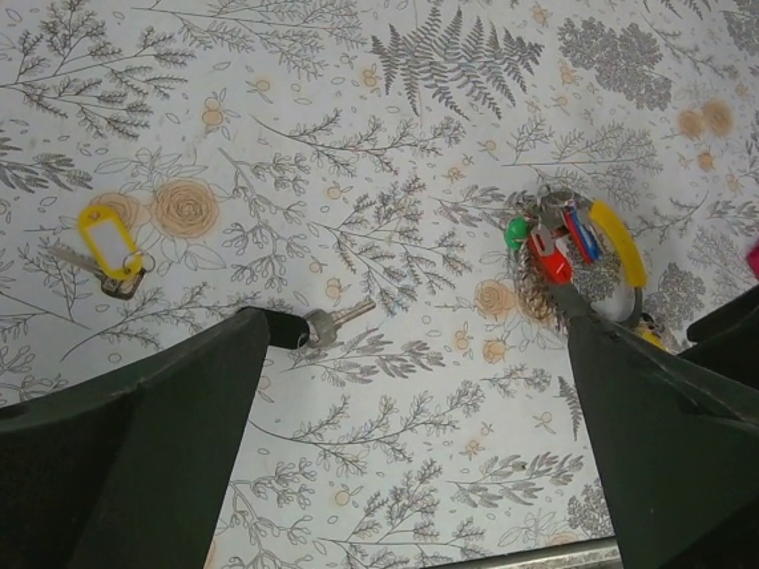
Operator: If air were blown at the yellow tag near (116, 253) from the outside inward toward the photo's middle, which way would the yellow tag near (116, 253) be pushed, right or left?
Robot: right
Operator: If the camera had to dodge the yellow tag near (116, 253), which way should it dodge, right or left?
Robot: right
